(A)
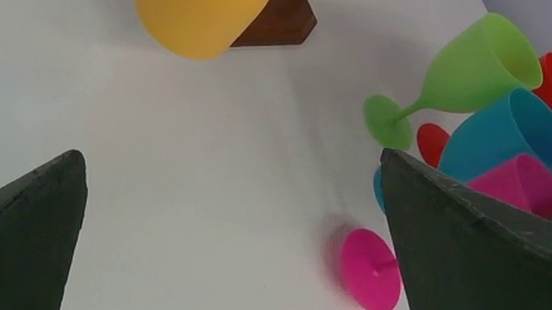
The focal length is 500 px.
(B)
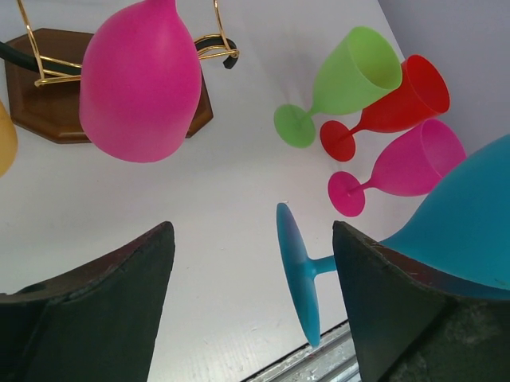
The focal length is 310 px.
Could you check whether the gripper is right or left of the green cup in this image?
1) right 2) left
2
